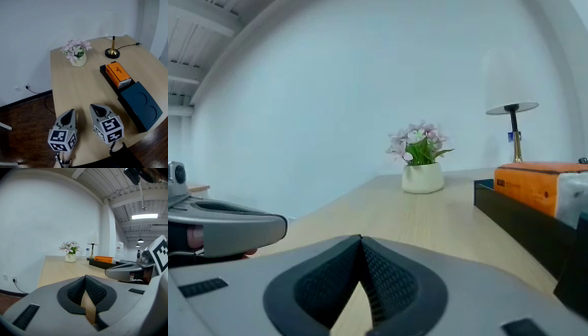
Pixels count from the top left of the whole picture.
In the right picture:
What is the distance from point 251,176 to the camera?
3.636 feet

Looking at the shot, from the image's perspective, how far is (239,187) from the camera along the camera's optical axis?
1.190 m

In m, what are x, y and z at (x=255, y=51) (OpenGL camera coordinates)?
(-1.183, 1.148, -0.988)

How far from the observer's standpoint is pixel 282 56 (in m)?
0.905

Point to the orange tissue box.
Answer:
[536,179]

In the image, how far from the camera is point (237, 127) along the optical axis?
1109mm

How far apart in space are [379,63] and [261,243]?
3.106ft

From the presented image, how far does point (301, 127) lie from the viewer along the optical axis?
0.924 metres

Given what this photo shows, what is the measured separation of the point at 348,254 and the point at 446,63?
3.053 feet

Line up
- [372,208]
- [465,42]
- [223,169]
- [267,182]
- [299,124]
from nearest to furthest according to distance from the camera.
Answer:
1. [372,208]
2. [465,42]
3. [299,124]
4. [267,182]
5. [223,169]

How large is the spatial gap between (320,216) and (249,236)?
0.716ft

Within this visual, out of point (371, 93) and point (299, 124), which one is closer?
point (371, 93)

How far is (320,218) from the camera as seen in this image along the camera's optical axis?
303 millimetres

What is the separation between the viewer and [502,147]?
25.81 inches

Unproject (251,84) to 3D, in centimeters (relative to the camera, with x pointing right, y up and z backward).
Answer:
(-114.2, 75.9, -101.2)

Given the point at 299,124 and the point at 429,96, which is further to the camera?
the point at 299,124

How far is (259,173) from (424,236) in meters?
1.362

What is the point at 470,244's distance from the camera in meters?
0.166
